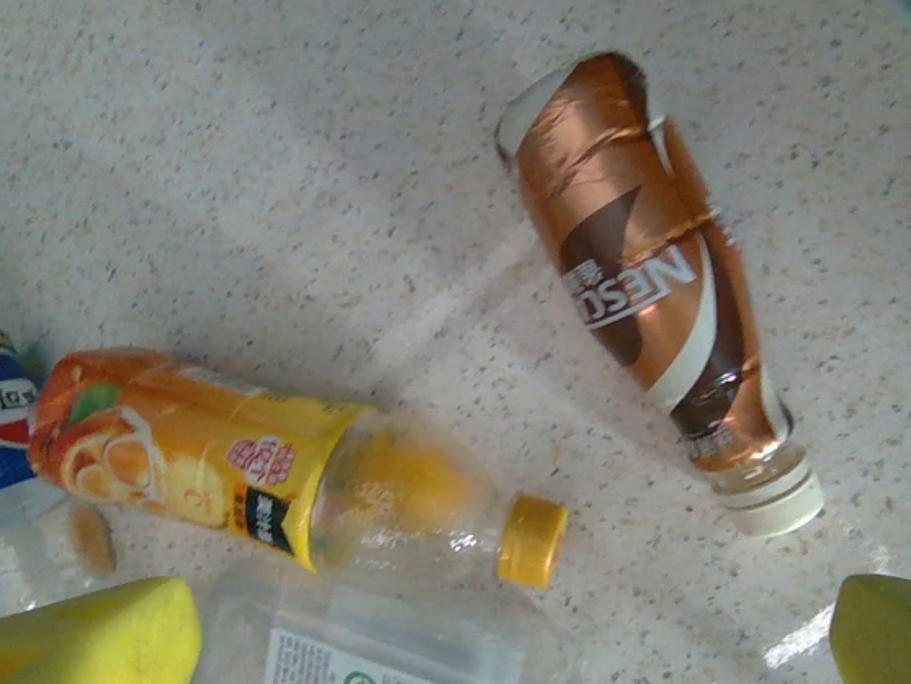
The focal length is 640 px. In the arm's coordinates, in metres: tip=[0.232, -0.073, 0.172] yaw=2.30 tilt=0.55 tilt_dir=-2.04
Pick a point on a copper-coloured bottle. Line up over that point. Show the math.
Copper-coloured bottle: pixel (656, 283)
Spot straight below the gripper: (601, 476)
Error right in the image ≈ 0.023 m
Error up in the image ≈ 0.064 m
Image right, in the arm's axes = (cos(yaw), sin(yaw)) = (cos(2.30), sin(2.30)) = (-0.666, 0.746)
Image up, in the arm's axes = (-sin(yaw), cos(yaw)) = (-0.746, -0.666)
Move = error right × image right + error up × image up = 0.023 × (-0.666, 0.746) + 0.064 × (-0.746, -0.666) = (-0.063, -0.025) m
Target = tip + move = (0.232, -0.073) + (-0.063, -0.025) = (0.169, -0.098) m
Distance to move = √((-0.063)² + (-0.025)²) = 0.068 m
Already lined up (within 0.02 m)? 0.068 ≥ 0.02, so no
